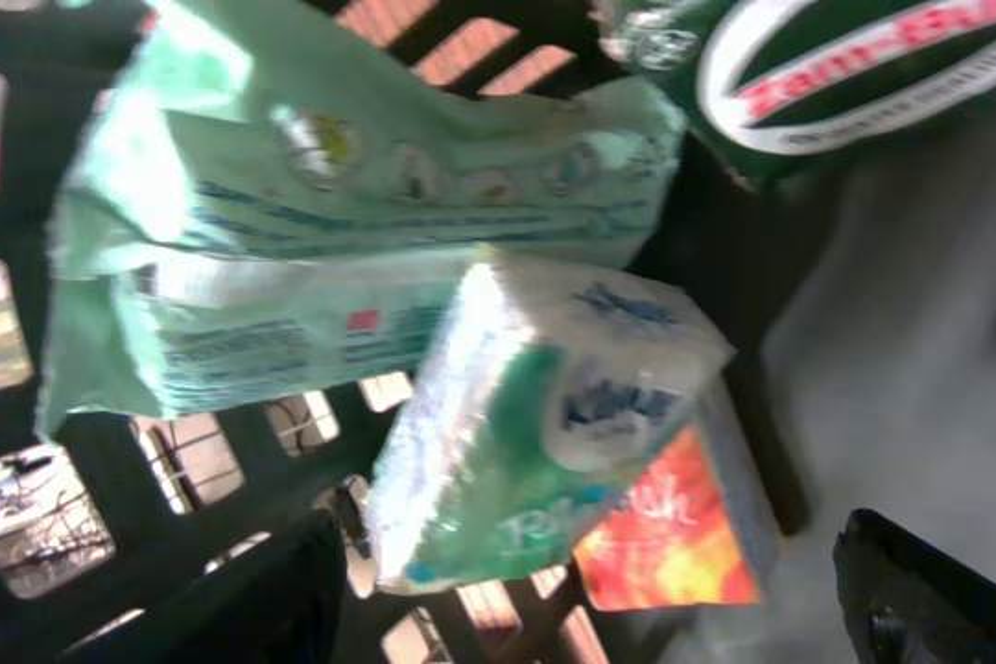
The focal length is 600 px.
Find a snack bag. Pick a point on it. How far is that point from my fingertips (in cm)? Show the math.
Where the fingertips would meet: pixel (582, 544), depth: about 9.5 cm
Snack bag: pixel (576, 356), depth: about 9.8 cm
Ahead = object depth - fingertip depth = 9.8 - 9.5 = 0.3 cm
Right of the fingertips: about -0.1 cm
Down from the fingertips: about -3.0 cm
Straight-line distance = sqrt(ahead^2 + right^2 + down^2) = sqrt(0.3^2 + (-0.1)^2 + (-3.0)^2) = 3.0 cm
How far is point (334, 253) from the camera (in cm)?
8.8
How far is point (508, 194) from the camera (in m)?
0.111
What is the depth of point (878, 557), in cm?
8.0
